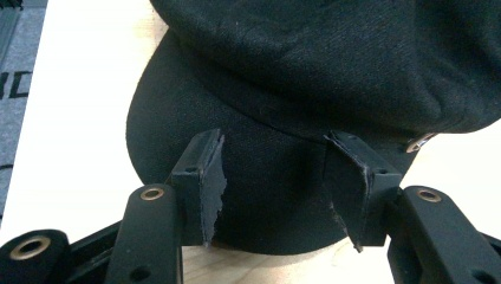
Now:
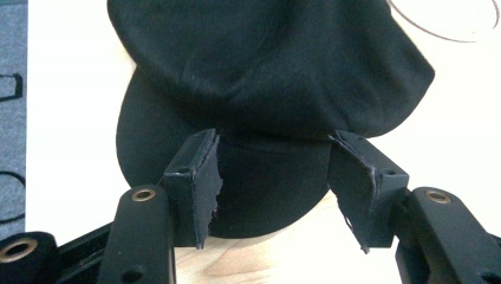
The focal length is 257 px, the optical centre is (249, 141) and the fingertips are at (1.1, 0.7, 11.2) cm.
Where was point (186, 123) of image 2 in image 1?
[215, 97]
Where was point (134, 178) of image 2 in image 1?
[148, 169]
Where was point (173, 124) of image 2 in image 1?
[198, 100]
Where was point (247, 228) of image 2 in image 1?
[269, 242]
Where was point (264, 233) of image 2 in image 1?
[288, 252]
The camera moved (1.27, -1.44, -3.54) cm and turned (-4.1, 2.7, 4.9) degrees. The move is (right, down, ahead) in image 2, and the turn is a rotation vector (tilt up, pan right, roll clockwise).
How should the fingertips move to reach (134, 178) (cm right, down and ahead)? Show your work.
In image 1: (148, 169)
Lens distortion: small
With the camera's turn undone = (148, 169) rotated by (4.1, -2.7, -4.9) degrees = (136, 160)
Parallax in y = 160 - 178 = -18 px
Pixels from centre = 160 - 141 = 19 px
Depth = (focal length × move down - pixels from centre × move ahead) / parallax = (257 × (-1.44) - 19 × (-3.54)) / (-18) = (-370.08 - (-67.26)) / (-18) = -302.82 / (-18) = 16.8 cm
Right of the camera = (x - centre x) × depth / focal length = (134 - 249) × 16.8 / 257 = -7.5 cm
Down from the camera = (y - centre y) × depth / focal length = (178 - 141) × 16.8 / 257 = 2.4 cm
Offset = (right, down, depth) - fingertips = (-7.5, 2.4, 16.8) - (1.1, 0.7, 11.2) = (-8.6, 1.7, 5.6) cm
Between the fingers? no
